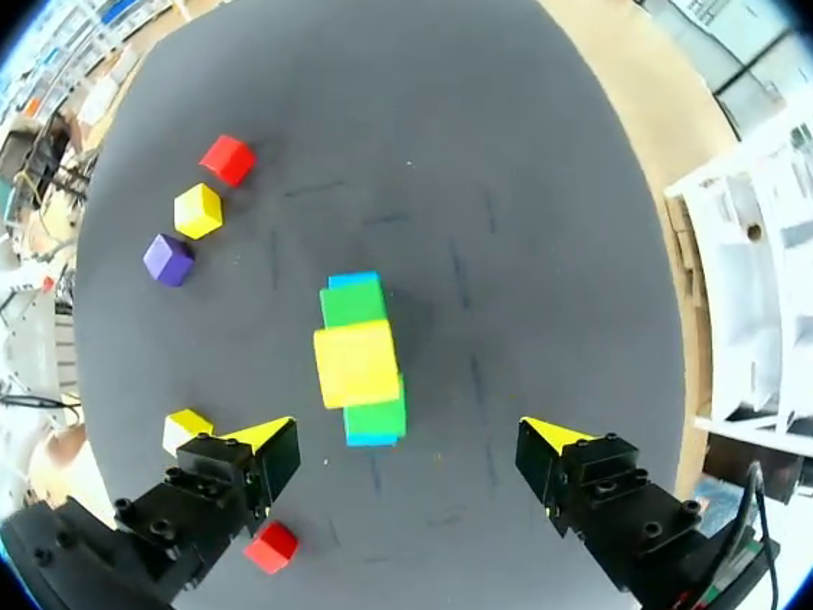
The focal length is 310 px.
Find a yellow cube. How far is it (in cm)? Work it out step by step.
Pixel: (356, 358)
Edge pixels: (350, 324), (363, 404)
Size in pixels = √((363 - 350)² + (404 - 324)²) = 81 px
Real size ≈ 3.2 cm
Distance from the camera = focal length · real size / size in pixels = 310 · 3.2 / 81 = 12.2 cm
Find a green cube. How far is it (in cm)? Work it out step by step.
Pixel: (356, 303)
Edge pixels: (321, 309), (383, 299)
Size in pixels = √((383 - 321)² + (309 - 299)²) = 63 px
Real size ≈ 3.1 cm
Distance from the camera = focal length · real size / size in pixels = 310 · 3.1 / 63 = 15.3 cm
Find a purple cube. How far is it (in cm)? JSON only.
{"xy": [167, 260], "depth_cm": 17.1}
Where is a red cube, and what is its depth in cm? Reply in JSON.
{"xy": [228, 159], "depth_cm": 17.9}
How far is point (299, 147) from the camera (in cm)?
21.0
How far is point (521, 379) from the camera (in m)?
0.204
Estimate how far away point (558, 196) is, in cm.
21.4
